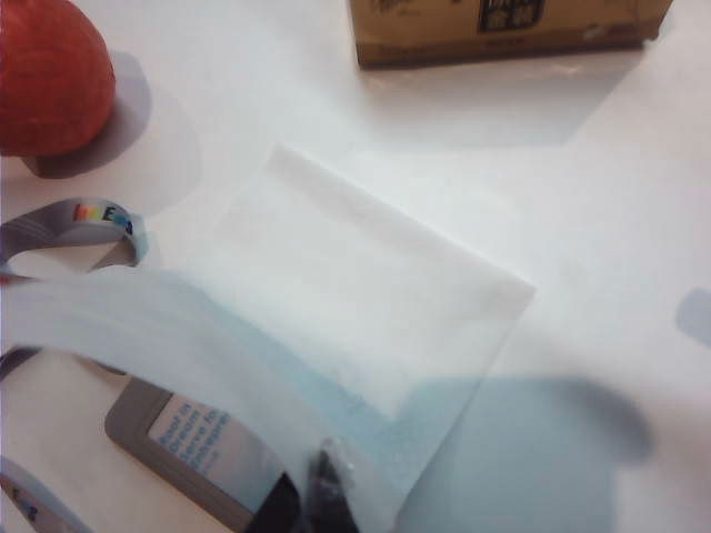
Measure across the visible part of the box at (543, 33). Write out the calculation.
Physical span ≈ 13.3 cm
Endpoints: (354, 33), (657, 33)
Span in pixels = 657 - 354 = 303 px
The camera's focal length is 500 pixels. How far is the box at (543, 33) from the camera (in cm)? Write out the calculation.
Distance from the camera = focal length * physical span / span in pixels = 500 * 13.3 / 303 = 21.9 cm
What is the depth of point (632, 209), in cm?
20.9
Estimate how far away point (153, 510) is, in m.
0.198
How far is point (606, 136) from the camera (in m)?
0.221
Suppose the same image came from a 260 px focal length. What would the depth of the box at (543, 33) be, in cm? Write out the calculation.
Distance from the camera = focal length * physical span / span in pixels = 260 * 13.3 / 303 = 11.4 cm
